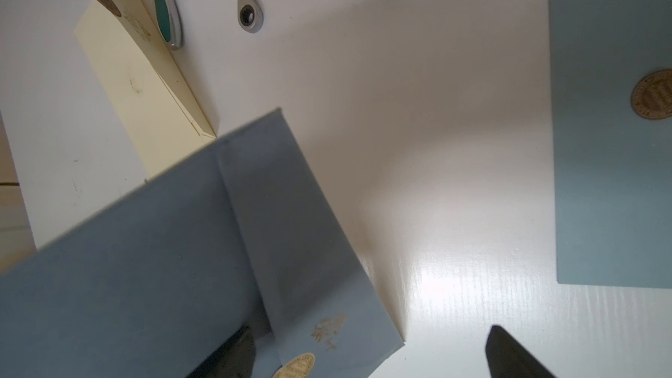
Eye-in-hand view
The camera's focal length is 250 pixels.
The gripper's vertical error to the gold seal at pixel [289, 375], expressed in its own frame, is 36 millimeters down.
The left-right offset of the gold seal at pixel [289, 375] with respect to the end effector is 37 millimeters left.
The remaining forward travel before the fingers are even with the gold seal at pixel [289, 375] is 10 millimeters.
